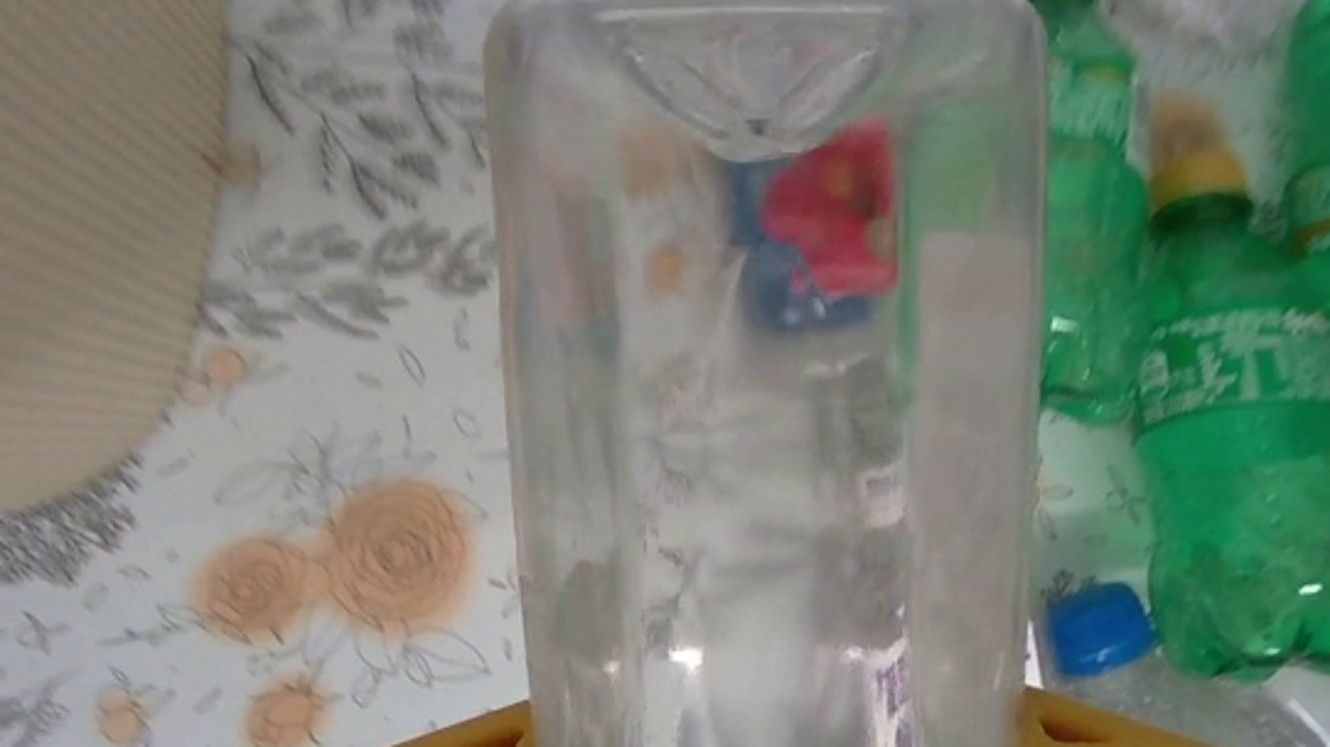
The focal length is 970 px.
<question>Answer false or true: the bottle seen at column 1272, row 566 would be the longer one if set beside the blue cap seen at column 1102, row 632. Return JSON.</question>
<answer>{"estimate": "true"}</answer>
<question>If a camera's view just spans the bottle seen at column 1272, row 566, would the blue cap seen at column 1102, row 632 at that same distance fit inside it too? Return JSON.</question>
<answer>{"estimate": "yes"}</answer>
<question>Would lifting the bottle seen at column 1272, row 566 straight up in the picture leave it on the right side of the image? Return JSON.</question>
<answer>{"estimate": "yes"}</answer>
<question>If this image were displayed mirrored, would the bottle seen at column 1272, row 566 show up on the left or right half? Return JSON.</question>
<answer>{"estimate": "left"}</answer>
